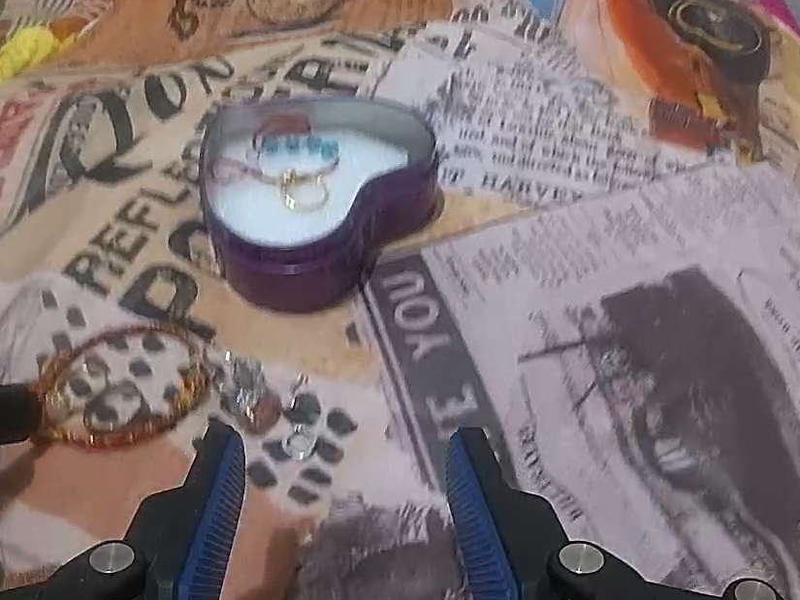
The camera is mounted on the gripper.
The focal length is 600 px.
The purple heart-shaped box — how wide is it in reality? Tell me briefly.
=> About 9.7 cm, judging by the image.
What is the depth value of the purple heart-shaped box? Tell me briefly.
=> Around 25.5 cm.
